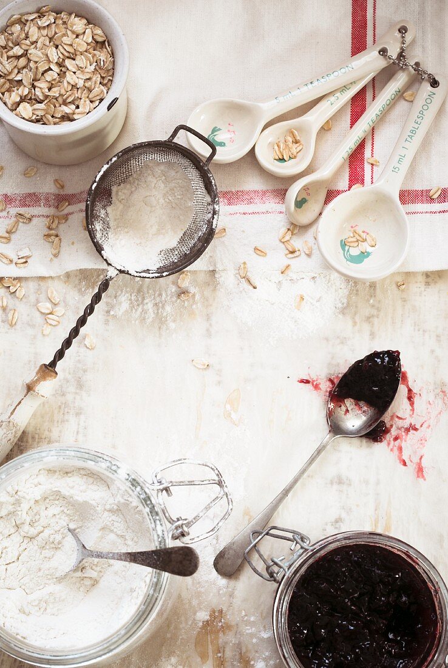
the ceramic measuring spoon at (252, 117) longest dimension = 0.135 meters
grip width for the glass jar clasp at (188, 523) = 0.041 meters
the metal ring clasp at (280, 562) width estimate = 0.032 meters
the metal ring clasp at (280, 562) to the ceramic measuring spoon at (252, 117) straight line = 0.238 meters
estimated width of the mesh sieve at (168, 255) = 0.069 meters
